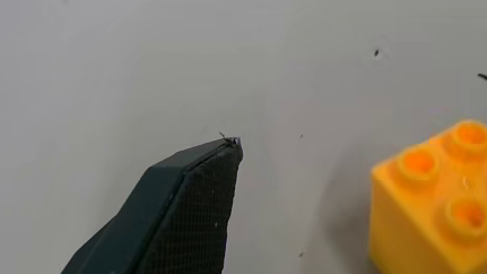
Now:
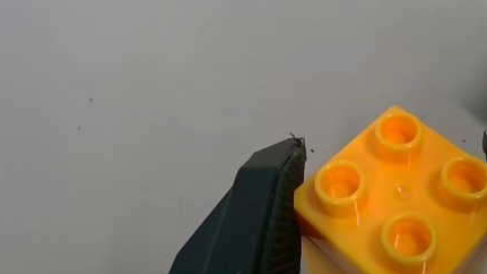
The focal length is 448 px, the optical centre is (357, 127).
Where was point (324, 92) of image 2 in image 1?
[474, 4]
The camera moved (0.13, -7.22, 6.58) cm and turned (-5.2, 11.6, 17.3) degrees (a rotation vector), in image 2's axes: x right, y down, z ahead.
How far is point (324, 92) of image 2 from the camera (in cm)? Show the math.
Match in image 1: (474, 4)
Lens distortion: small
With the camera's turn undone = (474, 4) rotated by (5.2, -11.6, -17.3) degrees = (336, -53)
Parallax in y = -53 - 92 = -145 px
Pixels from centre = -53 - 127 = -180 px
Depth = (focal length · move down - pixels from centre · move ahead) / parallax = (448 · (-7.22) - (-180) · 6.58) / (-145) = (-3234.56 - (-1184.4)) / (-145) = -2050.16 / (-145) = 14.1 cm
